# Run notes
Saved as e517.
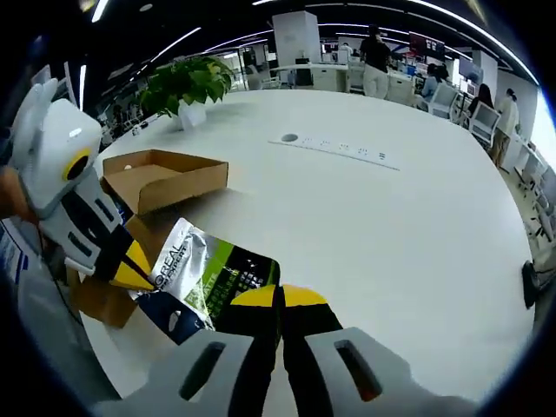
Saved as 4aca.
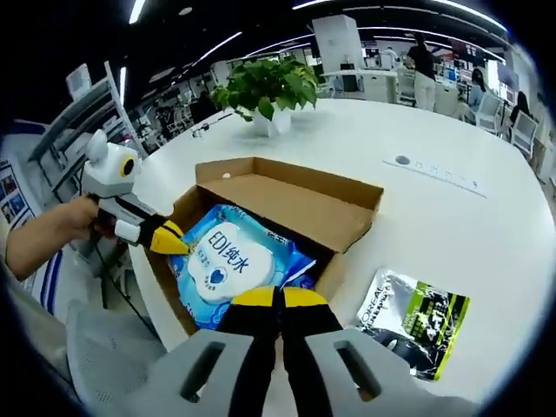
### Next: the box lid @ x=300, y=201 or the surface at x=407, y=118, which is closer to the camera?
box lid @ x=300, y=201

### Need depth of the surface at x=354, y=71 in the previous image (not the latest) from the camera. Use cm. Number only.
206.0

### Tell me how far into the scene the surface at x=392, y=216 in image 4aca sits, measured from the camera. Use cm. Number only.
26.6

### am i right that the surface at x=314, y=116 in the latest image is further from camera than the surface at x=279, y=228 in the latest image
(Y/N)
Y

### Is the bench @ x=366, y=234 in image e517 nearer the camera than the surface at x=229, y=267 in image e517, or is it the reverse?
surface at x=229, y=267 in image e517

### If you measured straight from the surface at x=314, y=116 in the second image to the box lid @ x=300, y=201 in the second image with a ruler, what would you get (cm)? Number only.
58.5

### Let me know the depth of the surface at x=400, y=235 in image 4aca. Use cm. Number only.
23.6

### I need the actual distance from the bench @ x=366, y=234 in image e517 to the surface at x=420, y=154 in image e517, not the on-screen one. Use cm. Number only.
29.3

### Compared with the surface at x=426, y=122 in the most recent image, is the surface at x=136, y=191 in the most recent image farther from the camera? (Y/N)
Y

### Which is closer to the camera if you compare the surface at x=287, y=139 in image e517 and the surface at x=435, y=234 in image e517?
surface at x=435, y=234 in image e517

